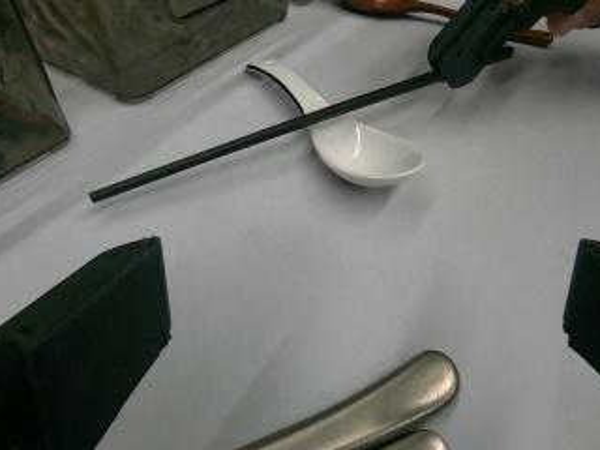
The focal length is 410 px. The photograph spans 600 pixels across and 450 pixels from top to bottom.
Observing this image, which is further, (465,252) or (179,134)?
(179,134)

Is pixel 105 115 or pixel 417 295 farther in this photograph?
pixel 105 115

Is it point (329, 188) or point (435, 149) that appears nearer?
point (329, 188)

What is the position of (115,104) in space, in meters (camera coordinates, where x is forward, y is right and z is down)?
(0.218, -0.095, -0.063)

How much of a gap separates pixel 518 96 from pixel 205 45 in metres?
0.200

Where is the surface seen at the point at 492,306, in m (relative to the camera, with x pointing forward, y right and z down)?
(0.154, 0.076, 0.032)

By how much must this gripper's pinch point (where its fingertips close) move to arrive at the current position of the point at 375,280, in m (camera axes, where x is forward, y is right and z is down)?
(0.047, 0.012, 0.014)

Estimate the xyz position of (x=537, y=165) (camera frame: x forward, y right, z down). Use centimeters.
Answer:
(21.2, 12.9, -3.2)

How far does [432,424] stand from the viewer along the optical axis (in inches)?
4.93

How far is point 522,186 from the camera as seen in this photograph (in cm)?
20.1

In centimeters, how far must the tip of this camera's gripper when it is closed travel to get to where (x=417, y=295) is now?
5.5

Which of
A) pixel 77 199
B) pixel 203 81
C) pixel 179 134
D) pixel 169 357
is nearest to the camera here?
pixel 169 357

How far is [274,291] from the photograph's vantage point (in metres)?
0.153

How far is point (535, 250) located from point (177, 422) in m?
0.158

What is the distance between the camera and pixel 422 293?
0.514ft

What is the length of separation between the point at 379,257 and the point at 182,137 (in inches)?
4.47

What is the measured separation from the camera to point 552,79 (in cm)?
27.5

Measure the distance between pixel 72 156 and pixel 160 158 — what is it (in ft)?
0.125

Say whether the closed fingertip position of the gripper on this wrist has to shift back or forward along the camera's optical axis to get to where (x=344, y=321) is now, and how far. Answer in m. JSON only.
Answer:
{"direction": "forward", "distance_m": 0.034}

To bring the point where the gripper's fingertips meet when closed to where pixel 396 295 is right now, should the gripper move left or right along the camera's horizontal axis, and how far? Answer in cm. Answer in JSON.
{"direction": "right", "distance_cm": 1.9}

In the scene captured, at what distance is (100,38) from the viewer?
196mm

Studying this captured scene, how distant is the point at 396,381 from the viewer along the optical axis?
130 mm

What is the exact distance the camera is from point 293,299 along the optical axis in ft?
0.498

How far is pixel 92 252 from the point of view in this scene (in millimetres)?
159

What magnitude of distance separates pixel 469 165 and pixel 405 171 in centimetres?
6.0

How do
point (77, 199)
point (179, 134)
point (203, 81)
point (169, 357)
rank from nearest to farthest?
point (169, 357)
point (77, 199)
point (179, 134)
point (203, 81)

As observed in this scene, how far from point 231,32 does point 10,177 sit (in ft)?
0.481
